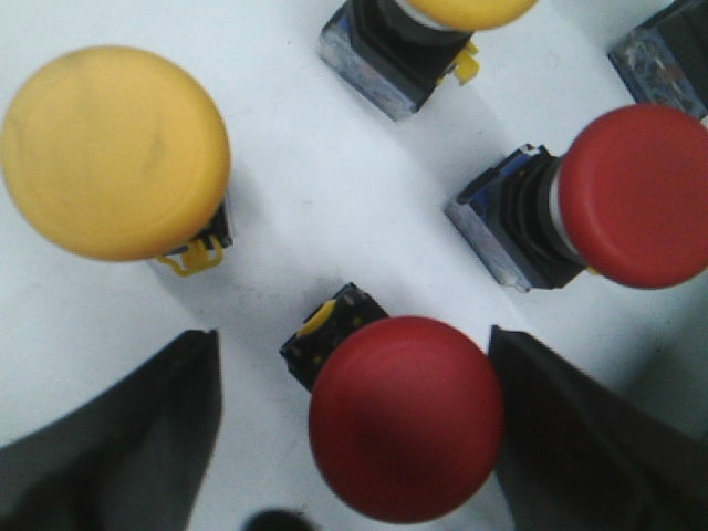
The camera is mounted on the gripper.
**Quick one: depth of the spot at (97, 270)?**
approximately 161 millimeters

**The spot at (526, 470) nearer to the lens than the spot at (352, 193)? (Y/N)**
Y

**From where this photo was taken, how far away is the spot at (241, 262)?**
approximately 169 millimeters

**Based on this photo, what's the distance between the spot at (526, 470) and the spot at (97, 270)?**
approximately 128 millimeters

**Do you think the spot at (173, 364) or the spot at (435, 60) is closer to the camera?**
the spot at (173, 364)

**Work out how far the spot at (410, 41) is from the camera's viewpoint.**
approximately 133 millimeters

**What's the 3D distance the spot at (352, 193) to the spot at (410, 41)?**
approximately 55 millimeters

